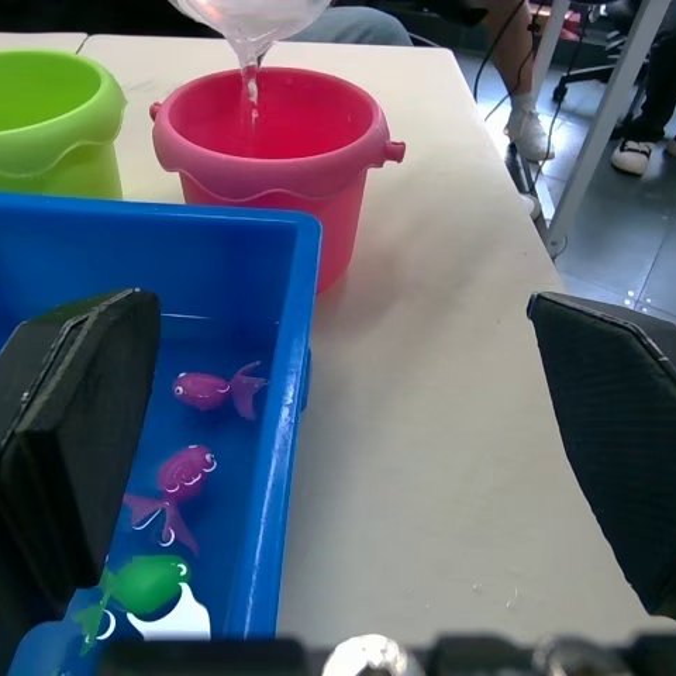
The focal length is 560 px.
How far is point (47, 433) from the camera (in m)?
0.06
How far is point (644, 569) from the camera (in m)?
0.07
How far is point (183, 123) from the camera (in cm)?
28.4
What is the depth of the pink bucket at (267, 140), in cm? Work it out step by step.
Real size ≈ 11.4 cm
Endpoints: (187, 83), (361, 208)
Apparent size = √((361 − 187)² + (208 − 83)²) = 214 px
Distance = focal length × real size / apparent size = 560 × 11.4 / 214 = 29.8 cm
